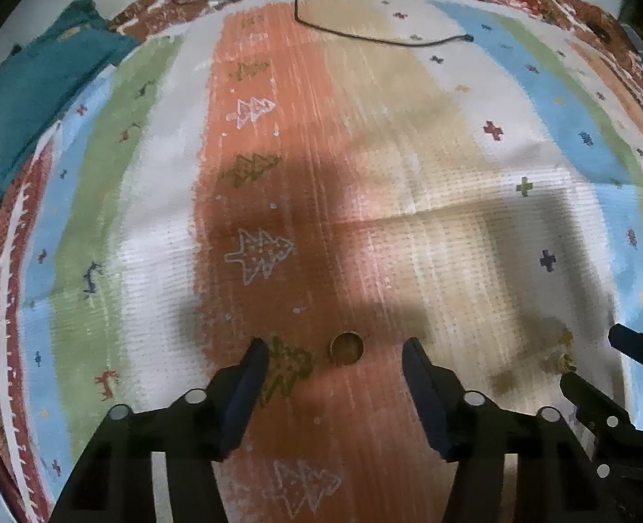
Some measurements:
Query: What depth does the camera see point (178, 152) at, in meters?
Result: About 0.192 m from the camera.
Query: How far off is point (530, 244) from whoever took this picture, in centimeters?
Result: Estimated at 14.8 cm.
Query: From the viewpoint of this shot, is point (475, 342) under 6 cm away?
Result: Nope.
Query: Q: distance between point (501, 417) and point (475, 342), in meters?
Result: Best guess: 0.081 m.
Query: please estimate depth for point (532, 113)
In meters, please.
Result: It's roughly 0.181 m from the lens.
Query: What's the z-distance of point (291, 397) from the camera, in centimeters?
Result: Roughly 13.1 cm.
